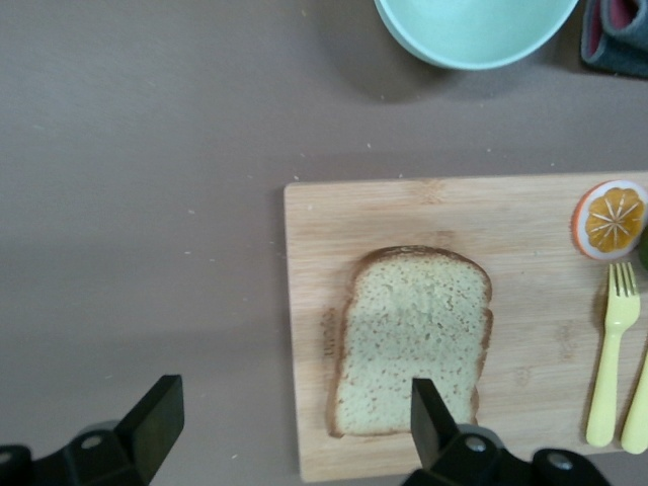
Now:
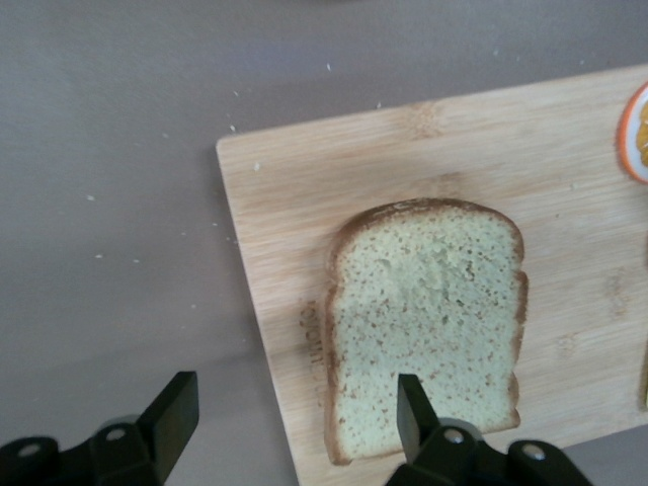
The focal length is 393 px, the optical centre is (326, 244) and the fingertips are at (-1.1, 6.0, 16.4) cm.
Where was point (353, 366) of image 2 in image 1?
[356, 360]
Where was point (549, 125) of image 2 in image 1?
[521, 206]
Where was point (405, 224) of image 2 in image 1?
[407, 262]
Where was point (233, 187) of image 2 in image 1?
[291, 219]
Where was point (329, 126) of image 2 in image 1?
[363, 186]
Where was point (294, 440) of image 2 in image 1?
[301, 415]
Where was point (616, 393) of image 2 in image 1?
[561, 423]
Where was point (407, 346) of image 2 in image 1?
[397, 352]
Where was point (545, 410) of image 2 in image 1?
[501, 427]
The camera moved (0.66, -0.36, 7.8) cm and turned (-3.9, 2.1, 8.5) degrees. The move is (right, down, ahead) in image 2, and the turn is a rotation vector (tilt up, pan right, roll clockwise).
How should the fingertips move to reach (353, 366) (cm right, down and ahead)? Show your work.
Match in image 1: (356, 360)
Lens distortion: small
Without the rotation = (356, 360) rotated by (3.9, -2.1, -8.5) degrees = (356, 327)
Shift in y = 327 − 366 = -39 px
Pixels from centre = 327 − 244 = 83 px
Depth = (focal length × move down − pixels from centre × move ahead) ÷ shift = (393 × (-0.36) − 83 × 7.8) ÷ (-39) = (-141.48 − 647.4) ÷ (-39) = -788.88 ÷ (-39) = 20.2 cm
Right of the camera = (x − centre x) × depth ÷ focal length = (353 − 326) × 20.2 ÷ 393 = 1.4 cm
Down from the camera = (y − centre y) × depth ÷ focal length = (366 − 244) × 20.2 ÷ 393 = 6.3 cm
Offset = (right, down, depth) − fingertips = (1.4, 6.3, 20.2) − (-1.1, 6.0, 16.4) = (2.5, 0.3, 3.8) cm
Between the fingers? no
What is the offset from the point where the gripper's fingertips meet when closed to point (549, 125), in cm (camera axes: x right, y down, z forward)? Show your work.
Match in image 1: (521, 206)
Lens distortion: small
Without the rotation = (521, 206) rotated by (3.9, -2.1, -8.5) degrees = (496, 152)
Shift in x = 496 − 549 = -53 px
Pixels from centre = 496 − 326 = 170 px
Depth = (focal length × move right − pixels from centre × move ahead) ÷ shift = (393 × 0.66 − 170 × 7.8) ÷ (-53) = (259.38 − 1326) ÷ (-53) = -1066.62 ÷ (-53) = 20.1 cm
Right of the camera ≈ 11.5 cm
Down from the camera ≈ -6.2 cm
Offset = (right, down, depth) − fingertips = (11.5, -6.2, 20.1) − (-1.1, 6.0, 16.4) = (12.6, -12.2, 3.7) cm
Between the fingers? no
